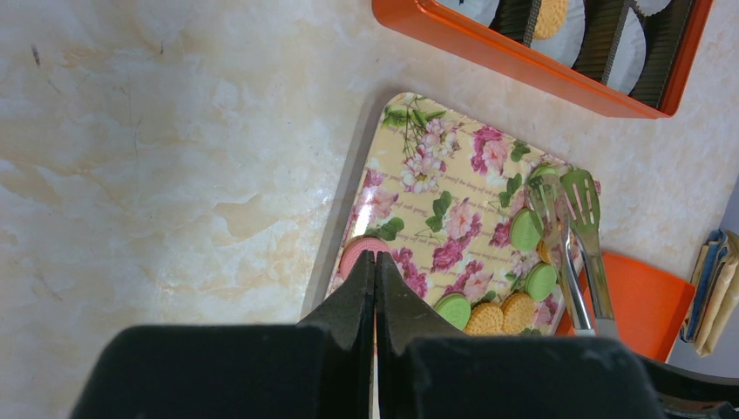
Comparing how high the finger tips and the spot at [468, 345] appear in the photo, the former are higher.
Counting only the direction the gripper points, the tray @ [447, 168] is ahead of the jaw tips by 15.3 centimeters.
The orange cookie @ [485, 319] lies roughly 27.1 centimeters from the fingertips.
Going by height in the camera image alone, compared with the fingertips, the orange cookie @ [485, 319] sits lower.
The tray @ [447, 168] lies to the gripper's right.
